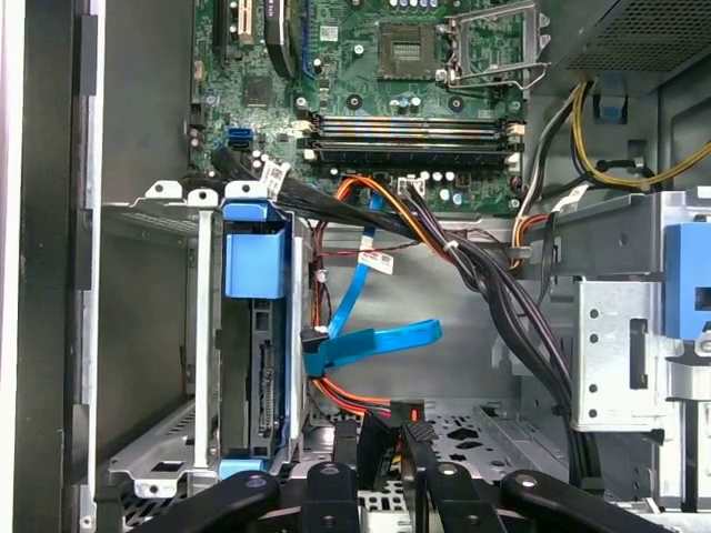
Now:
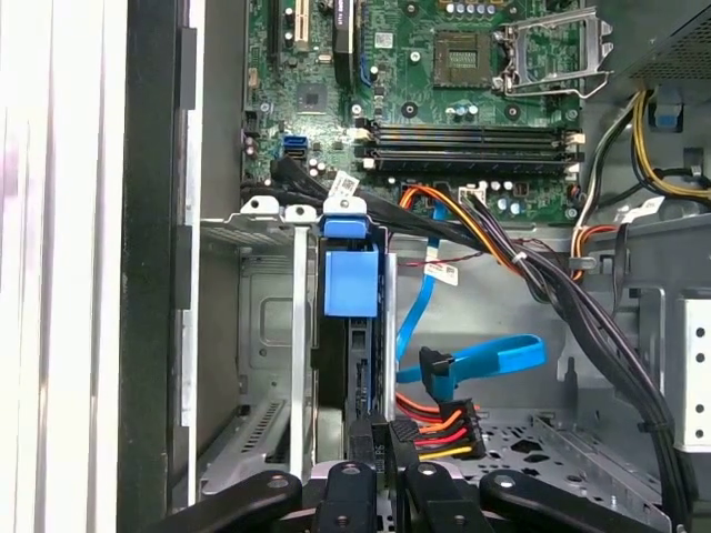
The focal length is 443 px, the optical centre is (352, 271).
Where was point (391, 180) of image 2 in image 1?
[333, 171]
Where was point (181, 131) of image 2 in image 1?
[82, 116]
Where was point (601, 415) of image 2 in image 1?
[539, 404]
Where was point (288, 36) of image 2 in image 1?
[232, 29]
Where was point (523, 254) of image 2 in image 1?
[455, 243]
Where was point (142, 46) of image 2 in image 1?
[40, 31]
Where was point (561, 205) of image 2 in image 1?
[504, 196]
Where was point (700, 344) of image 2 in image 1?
[594, 325]
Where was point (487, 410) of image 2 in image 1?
[433, 400]
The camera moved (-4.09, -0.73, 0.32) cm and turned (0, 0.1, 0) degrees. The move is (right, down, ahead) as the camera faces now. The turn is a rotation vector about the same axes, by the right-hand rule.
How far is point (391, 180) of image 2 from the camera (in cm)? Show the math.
Match in image 1: (333, 171)
Lens distortion: small
With the camera's turn undone = (333, 171) rotated by (0, -0.1, 0) degrees = (332, 171)
Parallax in x = 332 - 391 = -59 px
Pixels from centre = 332 - 352 = -20 px
Depth = (focal length · move right - pixels from centre · move ahead) / parallax = (443 · (-4.09) - (-20) · 0.32) / (-59) = (-1811.87 - (-6.4)) / (-59) = -1805.47 / (-59) = 30.6 cm
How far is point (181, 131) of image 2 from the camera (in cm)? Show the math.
Match in image 1: (82, 116)
Lens distortion: small
With the camera's turn undone = (82, 116) rotated by (0, -0.1, 0) degrees = (81, 116)
Parallax in x = 81 - 181 = -100 px
Pixels from centre = 81 - 352 = -271 px
Depth = (focal length · move right - pixels from centre · move ahead) / parallax = (443 · (-4.09) - (-271) · 0.32) / (-100) = (-1811.87 - (-86.72)) / (-100) = -1725.15 / (-100) = 17.3 cm
